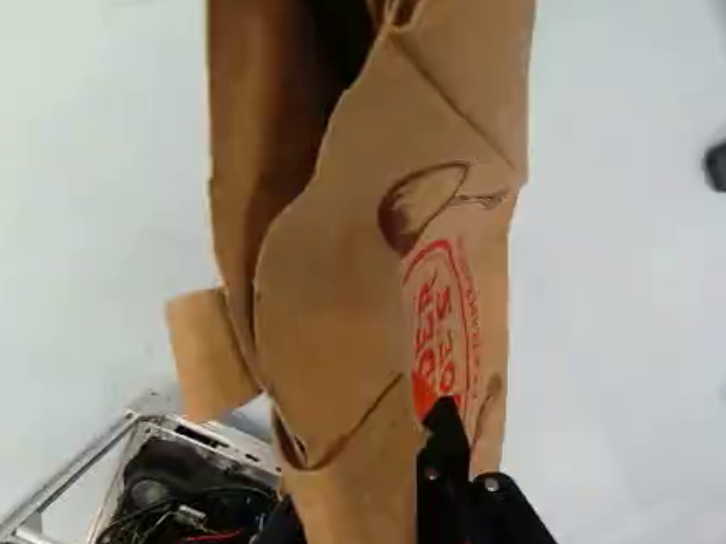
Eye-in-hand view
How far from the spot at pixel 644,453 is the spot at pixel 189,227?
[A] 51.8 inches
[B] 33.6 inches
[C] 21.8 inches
B
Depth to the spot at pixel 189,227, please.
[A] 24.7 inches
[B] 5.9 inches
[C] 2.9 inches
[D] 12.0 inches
A
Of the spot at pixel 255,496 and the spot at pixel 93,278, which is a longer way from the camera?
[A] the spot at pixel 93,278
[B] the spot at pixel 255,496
A
